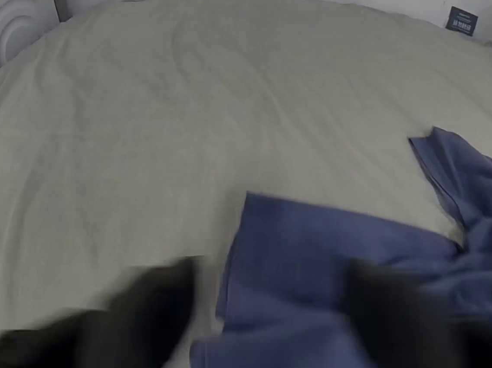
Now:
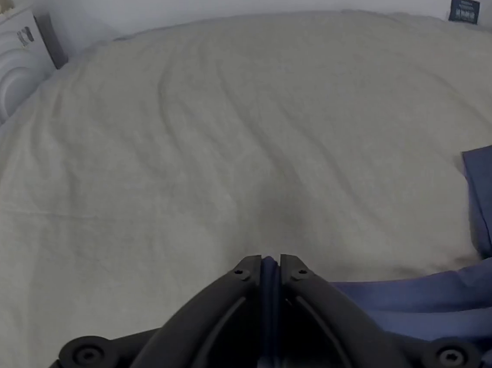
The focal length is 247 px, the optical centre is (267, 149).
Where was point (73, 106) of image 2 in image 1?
[82, 49]
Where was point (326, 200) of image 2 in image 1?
[323, 136]
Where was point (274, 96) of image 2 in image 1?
[280, 56]
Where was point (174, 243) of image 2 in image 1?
[179, 157]
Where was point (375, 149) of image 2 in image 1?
[368, 107]
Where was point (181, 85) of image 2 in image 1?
[193, 38]
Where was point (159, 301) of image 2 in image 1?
[158, 208]
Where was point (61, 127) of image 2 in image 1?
[68, 65]
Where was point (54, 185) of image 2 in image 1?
[58, 110]
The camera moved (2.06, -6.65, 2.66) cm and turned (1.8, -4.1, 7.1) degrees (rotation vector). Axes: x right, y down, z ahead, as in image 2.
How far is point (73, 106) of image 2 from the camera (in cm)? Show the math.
Match in image 1: (82, 49)
Lens distortion: too large to triangulate
Estimated depth ≈ 44.2 cm
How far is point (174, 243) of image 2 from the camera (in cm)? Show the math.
Match in image 1: (179, 157)
Lens distortion: too large to triangulate
Estimated depth ≈ 22.0 cm
